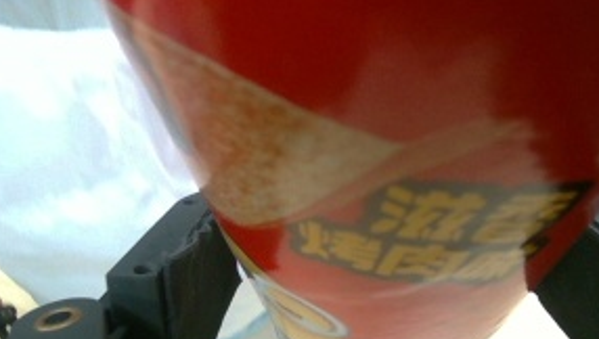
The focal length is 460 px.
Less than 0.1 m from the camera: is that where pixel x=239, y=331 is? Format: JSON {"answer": false}
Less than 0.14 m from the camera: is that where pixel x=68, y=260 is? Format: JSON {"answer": false}
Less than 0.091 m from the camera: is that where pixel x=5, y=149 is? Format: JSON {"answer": false}
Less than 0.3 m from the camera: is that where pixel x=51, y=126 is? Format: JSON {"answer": true}
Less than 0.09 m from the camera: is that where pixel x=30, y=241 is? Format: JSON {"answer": false}
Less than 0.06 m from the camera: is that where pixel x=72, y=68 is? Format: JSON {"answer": false}
